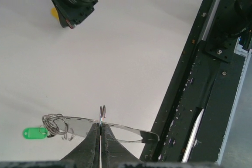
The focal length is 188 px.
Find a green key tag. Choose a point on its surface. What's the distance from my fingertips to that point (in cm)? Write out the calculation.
Where the fingertips would meet: pixel (101, 127), depth ≈ 14.9 cm
Green key tag: pixel (34, 133), depth ≈ 37.2 cm
Ahead = object depth - fingertip depth = 37.2 - 14.9 = 22.3 cm
Right of the fingertips ≈ -13.4 cm
Down from the fingertips ≈ 3.9 cm
Straight-line distance = sqrt(ahead^2 + right^2 + down^2) = sqrt(22.3^2 + (-13.4)^2 + 3.9^2) = 26.3 cm
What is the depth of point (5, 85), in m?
0.394
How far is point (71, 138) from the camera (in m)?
0.381
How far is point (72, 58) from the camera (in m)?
0.423
